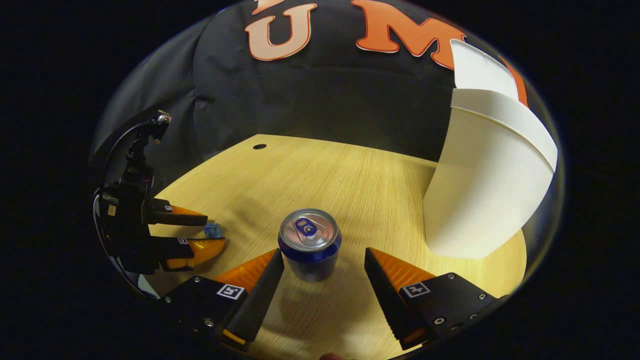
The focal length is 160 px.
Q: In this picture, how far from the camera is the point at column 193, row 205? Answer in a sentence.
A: The camera sees the point at column 193, row 205 at a depth of 30.7 centimeters.
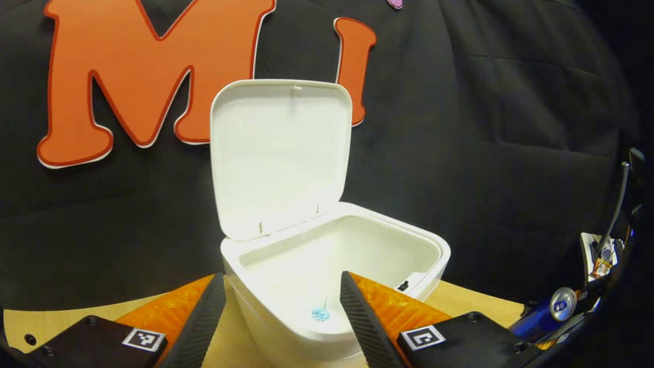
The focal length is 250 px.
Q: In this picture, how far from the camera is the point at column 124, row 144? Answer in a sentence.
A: The camera sees the point at column 124, row 144 at a depth of 24.4 centimeters.
